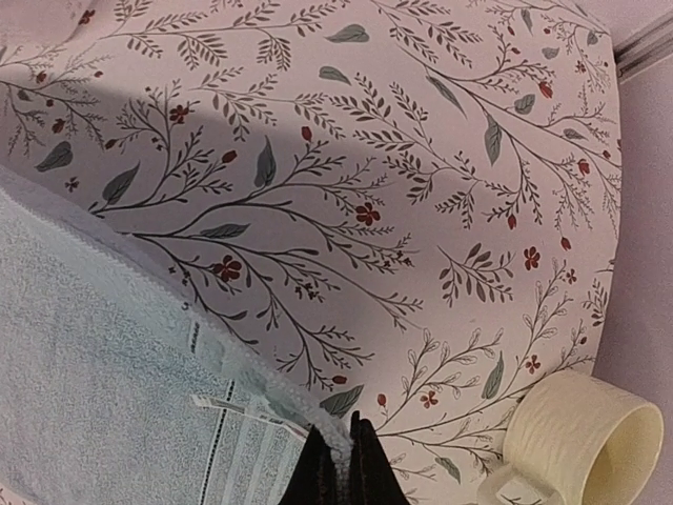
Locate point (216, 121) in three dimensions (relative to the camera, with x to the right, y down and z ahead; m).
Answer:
(-0.077, -0.081, 0.208)

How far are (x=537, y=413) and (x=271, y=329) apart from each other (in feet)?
0.611

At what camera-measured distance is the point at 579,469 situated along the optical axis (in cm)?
14.6

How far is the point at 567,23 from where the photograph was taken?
27.0 centimetres

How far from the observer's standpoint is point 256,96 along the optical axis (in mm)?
214

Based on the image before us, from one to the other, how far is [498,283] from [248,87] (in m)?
0.214

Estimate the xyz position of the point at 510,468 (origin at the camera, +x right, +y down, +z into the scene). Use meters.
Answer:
(0.123, 0.156, 0.204)

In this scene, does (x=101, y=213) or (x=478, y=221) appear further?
(x=478, y=221)

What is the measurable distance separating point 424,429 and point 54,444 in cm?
25.3

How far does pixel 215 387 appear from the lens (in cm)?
19.3

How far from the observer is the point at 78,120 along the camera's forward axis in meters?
0.193

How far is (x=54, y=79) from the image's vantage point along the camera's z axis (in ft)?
0.625

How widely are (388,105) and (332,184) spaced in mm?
69

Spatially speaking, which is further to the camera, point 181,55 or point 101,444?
point 181,55

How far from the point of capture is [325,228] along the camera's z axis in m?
0.214

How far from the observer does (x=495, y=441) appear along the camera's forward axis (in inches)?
8.75
